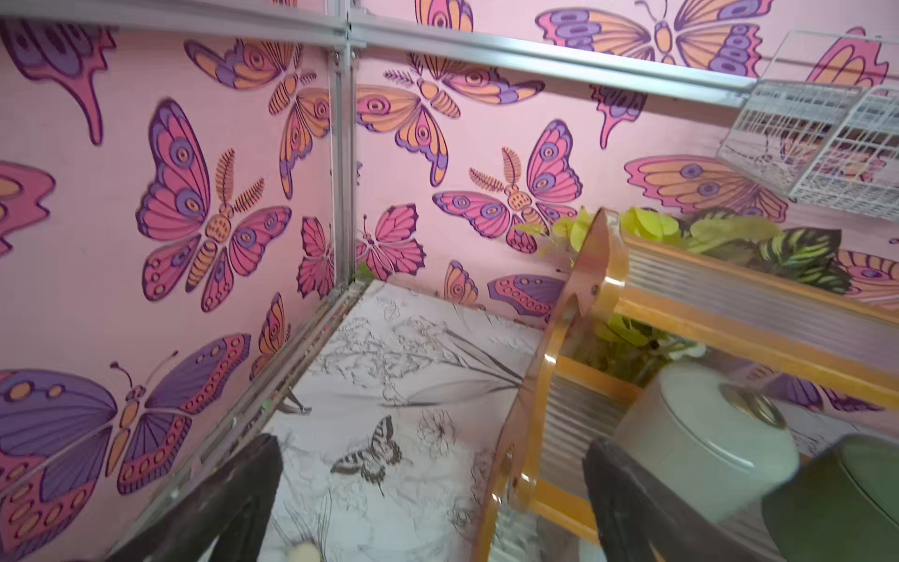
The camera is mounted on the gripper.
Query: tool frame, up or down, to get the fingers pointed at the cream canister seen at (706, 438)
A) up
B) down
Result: B
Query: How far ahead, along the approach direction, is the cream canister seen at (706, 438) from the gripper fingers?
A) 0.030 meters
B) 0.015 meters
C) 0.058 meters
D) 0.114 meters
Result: C
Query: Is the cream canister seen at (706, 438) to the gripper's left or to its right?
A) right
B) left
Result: A
